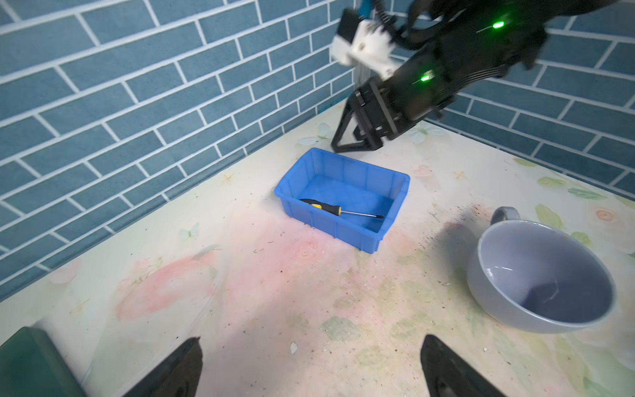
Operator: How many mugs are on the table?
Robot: One mug
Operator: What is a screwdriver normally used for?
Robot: It is used for turning screws.
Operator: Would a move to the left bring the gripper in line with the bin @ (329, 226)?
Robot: no
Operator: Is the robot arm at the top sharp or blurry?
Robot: Somewhat blurry
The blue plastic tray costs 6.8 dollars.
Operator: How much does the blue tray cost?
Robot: The blue tray costs 6.8 dollars.
